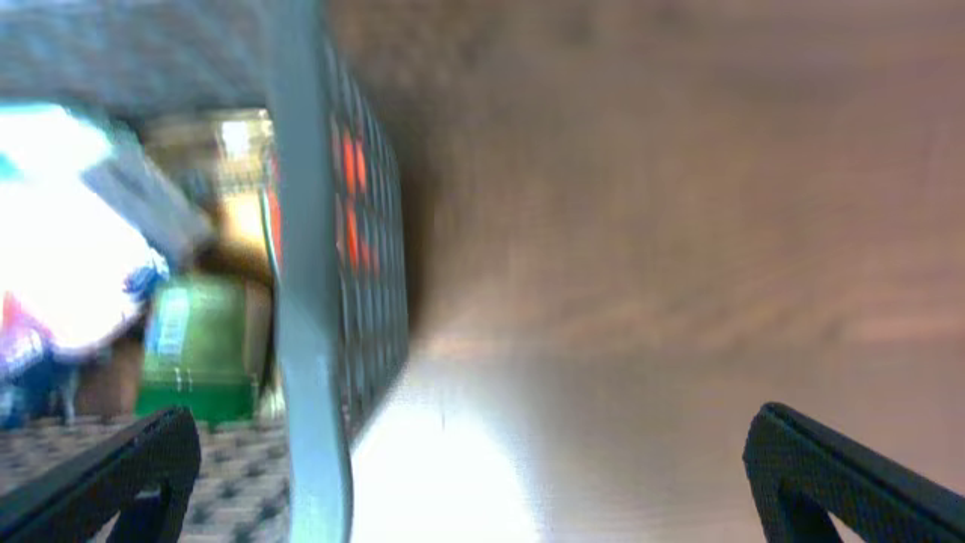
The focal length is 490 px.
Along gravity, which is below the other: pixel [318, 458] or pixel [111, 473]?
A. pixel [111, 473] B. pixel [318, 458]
B. pixel [318, 458]
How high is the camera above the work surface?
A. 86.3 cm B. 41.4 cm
B. 41.4 cm
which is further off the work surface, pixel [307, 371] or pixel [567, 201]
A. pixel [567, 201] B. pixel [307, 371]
B. pixel [307, 371]
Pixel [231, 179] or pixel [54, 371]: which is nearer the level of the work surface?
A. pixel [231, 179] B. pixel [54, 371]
A. pixel [231, 179]
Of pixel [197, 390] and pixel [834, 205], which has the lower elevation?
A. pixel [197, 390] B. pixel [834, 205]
B. pixel [834, 205]
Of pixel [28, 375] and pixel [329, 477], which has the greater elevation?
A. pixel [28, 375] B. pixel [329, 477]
B. pixel [329, 477]
